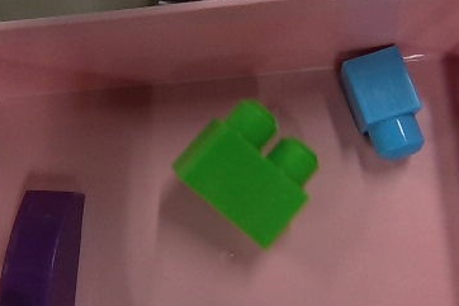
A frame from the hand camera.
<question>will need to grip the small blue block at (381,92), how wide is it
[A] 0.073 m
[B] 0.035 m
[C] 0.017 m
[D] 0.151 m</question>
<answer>B</answer>
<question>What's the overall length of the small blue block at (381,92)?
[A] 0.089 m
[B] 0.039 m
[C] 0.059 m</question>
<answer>C</answer>
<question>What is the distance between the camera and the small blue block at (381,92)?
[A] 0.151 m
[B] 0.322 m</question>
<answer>B</answer>
